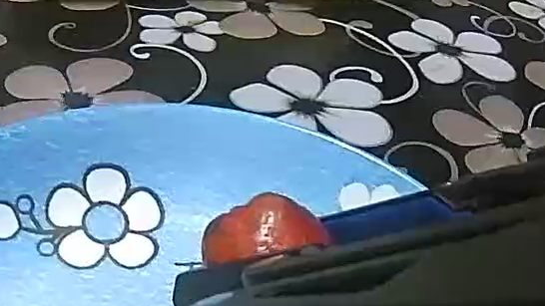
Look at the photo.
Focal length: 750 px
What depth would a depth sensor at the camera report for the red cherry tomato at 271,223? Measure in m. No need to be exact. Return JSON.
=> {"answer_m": 0.18}
